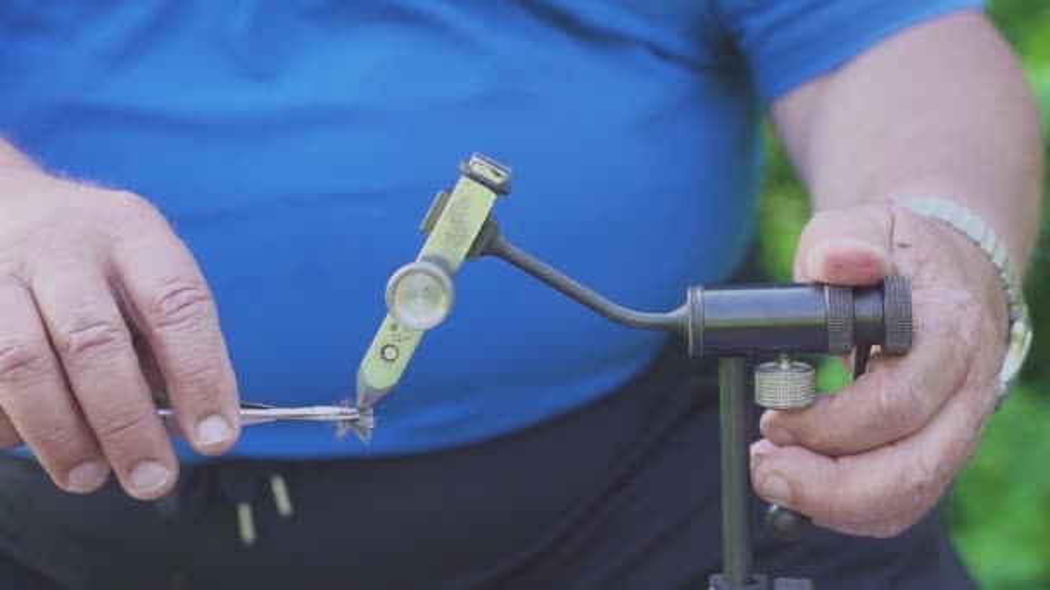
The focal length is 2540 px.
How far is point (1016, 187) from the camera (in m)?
0.956
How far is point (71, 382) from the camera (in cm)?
75.4
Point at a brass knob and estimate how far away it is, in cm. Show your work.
Position in the image: (784, 383)
Endpoints: (755, 383), (815, 385)
Size in pixels = √((815 − 755)² + (385 − 383)²) = 60 px
Actual size ≈ 1.8 cm
Depth = focal length × actual size / size in pixels = 2540 × 1.8 / 60 = 76.2 cm
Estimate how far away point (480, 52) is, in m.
0.977
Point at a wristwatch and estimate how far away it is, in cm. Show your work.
Position in the image: (1004, 275)
Endpoints: (950, 200), (1023, 364)
Size in pixels = √((1023 − 950)² + (364 − 200)²) = 180 px
Actual size ≈ 6.2 cm
Depth = focal length × actual size / size in pixels = 2540 × 6.2 / 180 = 87.5 cm
